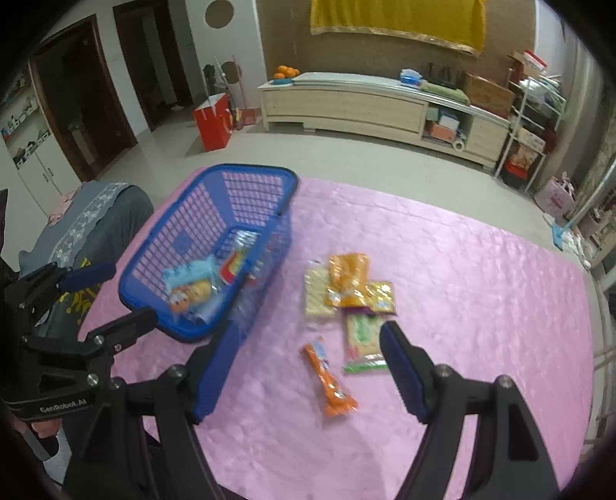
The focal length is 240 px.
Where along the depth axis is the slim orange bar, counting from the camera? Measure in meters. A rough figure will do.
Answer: Roughly 0.26 m.
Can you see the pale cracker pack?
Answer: yes
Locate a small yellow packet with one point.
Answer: (380,294)
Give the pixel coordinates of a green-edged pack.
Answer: (362,342)
